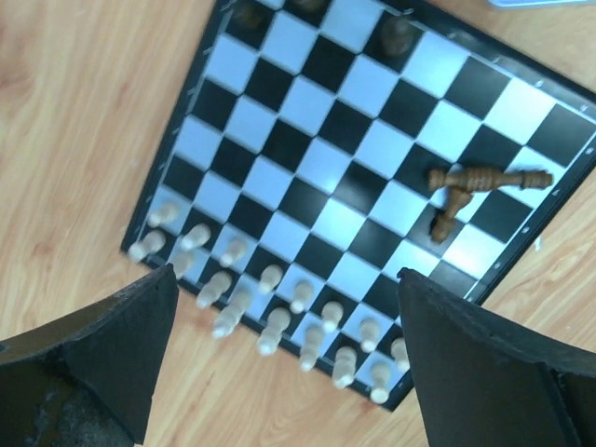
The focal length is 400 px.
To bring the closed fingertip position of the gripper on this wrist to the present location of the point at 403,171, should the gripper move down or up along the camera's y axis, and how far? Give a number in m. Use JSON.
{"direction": "up", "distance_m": 0.056}

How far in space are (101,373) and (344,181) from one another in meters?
0.236

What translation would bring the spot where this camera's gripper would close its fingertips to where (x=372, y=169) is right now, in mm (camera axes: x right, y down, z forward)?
(57, -58, 144)

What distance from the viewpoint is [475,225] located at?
29.0cm

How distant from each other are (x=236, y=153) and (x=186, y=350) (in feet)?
0.680

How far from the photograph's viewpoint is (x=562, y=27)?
261 mm

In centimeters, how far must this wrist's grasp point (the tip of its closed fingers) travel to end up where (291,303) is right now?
19.5

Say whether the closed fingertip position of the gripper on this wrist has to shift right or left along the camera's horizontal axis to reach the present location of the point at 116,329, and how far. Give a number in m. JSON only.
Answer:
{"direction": "left", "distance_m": 0.039}

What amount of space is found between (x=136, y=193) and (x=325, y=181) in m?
0.173

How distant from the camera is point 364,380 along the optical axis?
0.344 meters

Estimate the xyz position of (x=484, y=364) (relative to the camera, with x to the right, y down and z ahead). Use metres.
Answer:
(0.039, 0.029, 0.084)

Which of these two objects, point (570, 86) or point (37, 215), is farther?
point (37, 215)

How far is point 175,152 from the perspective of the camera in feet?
1.054

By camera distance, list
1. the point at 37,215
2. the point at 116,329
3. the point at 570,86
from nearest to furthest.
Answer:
1. the point at 116,329
2. the point at 570,86
3. the point at 37,215

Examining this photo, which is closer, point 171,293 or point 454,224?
point 171,293

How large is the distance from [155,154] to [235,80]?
3.55 inches

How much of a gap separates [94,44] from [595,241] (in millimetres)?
416

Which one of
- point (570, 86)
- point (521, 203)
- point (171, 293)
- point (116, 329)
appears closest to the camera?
point (116, 329)

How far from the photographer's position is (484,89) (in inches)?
10.43

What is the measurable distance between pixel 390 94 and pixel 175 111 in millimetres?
162

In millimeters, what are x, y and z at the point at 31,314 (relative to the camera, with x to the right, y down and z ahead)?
(-286, 97, 422)

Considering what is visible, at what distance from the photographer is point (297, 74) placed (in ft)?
0.938

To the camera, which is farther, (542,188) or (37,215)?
(37,215)

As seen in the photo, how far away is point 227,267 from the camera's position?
1.115 feet

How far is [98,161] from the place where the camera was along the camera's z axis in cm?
35.5

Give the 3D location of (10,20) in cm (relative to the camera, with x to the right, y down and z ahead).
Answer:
(-24.3, -17.2, 33.4)

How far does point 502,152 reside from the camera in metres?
0.273
